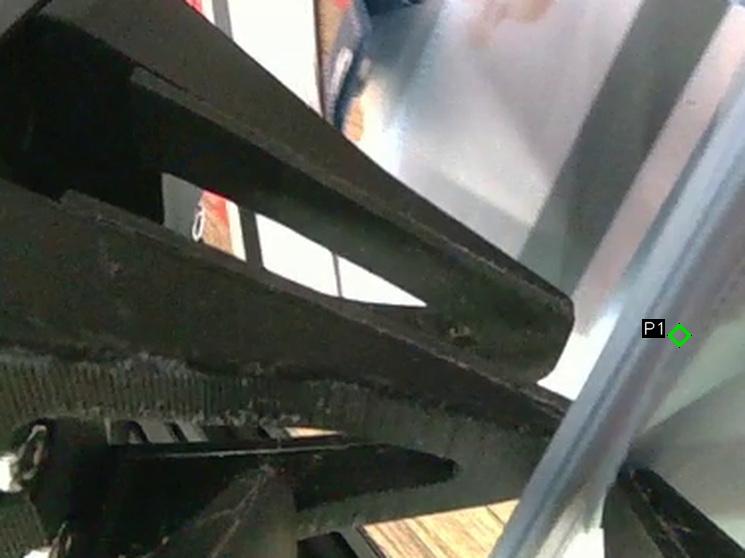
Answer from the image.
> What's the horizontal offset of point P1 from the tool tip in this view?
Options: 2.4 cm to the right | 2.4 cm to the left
2.4 cm to the right
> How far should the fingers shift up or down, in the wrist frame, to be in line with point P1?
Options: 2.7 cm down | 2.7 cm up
2.7 cm up
